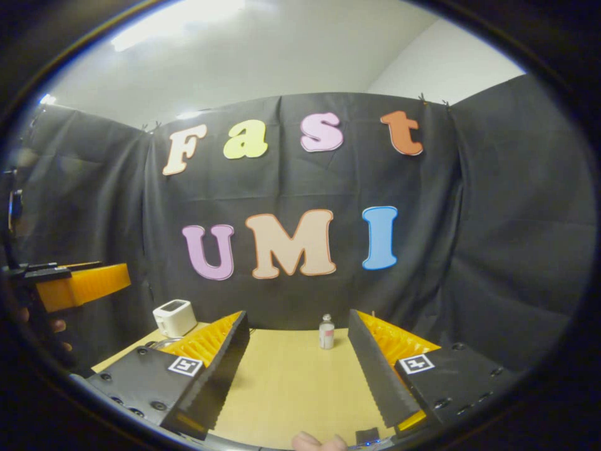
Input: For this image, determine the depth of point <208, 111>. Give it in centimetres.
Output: Looks like 86.2cm.
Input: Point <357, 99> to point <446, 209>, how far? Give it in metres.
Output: About 0.767m, straight-line.
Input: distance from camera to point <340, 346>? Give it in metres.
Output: About 0.711m from the camera.
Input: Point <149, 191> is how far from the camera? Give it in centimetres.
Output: 77.9cm or so.
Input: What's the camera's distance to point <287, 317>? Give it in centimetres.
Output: It's 88.3cm away.
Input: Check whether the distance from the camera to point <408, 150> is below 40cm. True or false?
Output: False.
